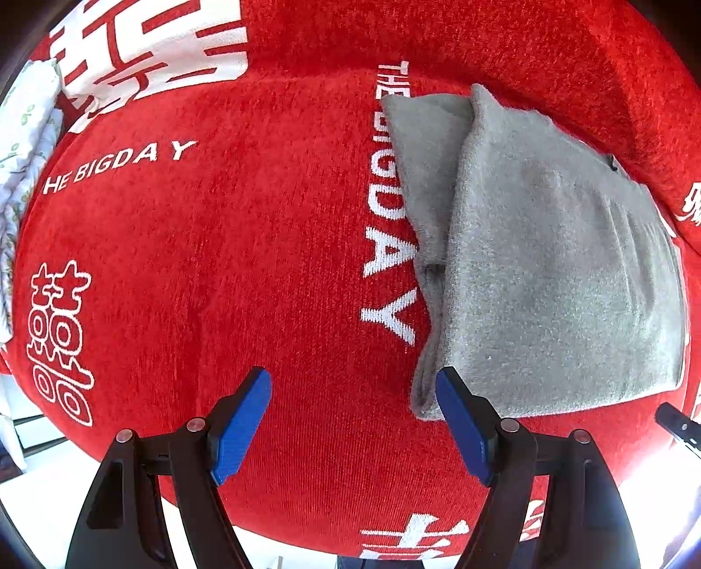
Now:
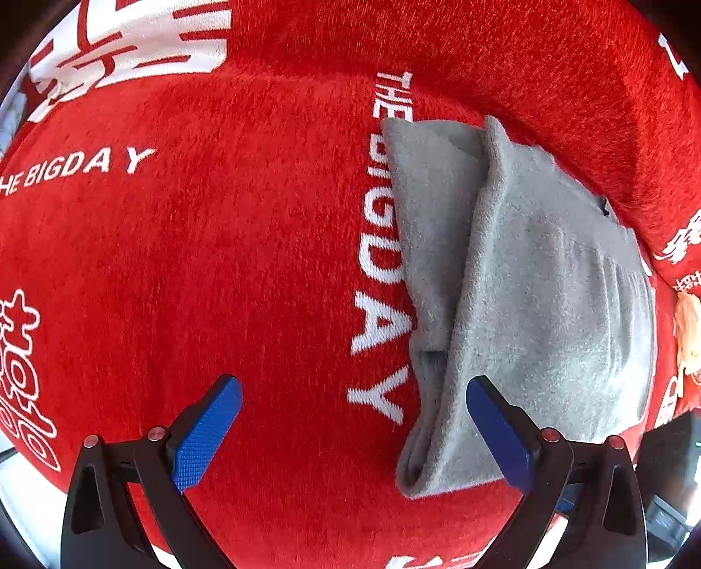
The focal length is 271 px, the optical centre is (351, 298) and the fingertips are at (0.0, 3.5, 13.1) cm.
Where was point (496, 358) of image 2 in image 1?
[499, 277]
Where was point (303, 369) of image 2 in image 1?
[321, 292]
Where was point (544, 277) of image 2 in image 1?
[543, 210]
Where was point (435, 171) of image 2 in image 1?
[428, 130]
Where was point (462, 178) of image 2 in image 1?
[452, 133]
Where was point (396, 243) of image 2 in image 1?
[399, 189]
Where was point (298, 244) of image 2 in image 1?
[317, 196]
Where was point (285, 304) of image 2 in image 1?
[307, 241]
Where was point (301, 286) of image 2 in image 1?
[320, 226]
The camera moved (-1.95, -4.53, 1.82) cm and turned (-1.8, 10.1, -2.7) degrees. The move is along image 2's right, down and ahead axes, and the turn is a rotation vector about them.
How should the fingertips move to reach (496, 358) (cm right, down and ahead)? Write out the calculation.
Match in image 1: (499, 277)
Lens distortion: too large to triangulate
Depth ≈ 14.2 cm
Right of the camera ≈ 8.6 cm
Down from the camera ≈ 3.6 cm
Offset = (right, down, depth) - fingertips = (8.6, 3.6, 14.2) - (0.0, 3.5, 13.1) = (8.6, 0.1, 1.1) cm
If I closed now, would that point be between the fingertips? no
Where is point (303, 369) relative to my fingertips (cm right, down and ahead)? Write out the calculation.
Match in image 1: (321, 292)
Lens distortion: small
Without the rotation = (321, 292) rotated by (1.8, -10.1, 2.7) degrees = (272, 280)
Disparity in y = 280 - 369 = -89 px
Pixels from centre = 280 - 298 = -18 px
Depth = (focal length · move down - pixels from centre · move ahead) / disparity = (271 · (-4.53) - (-18) · 1.82) / (-89) = (-1227.63 - (-32.76)) / (-89) = -1194.87 / (-89) = 13.4 cm
Right of the camera ≈ -2.5 cm
Down from the camera ≈ 3.7 cm
Offset = (right, down, depth) - fingertips = (-2.5, 3.7, 13.4) - (0.0, 3.5, 13.1) = (-2.5, 0.2, 0.3) cm
If I closed now, would that point be between the fingertips? maybe
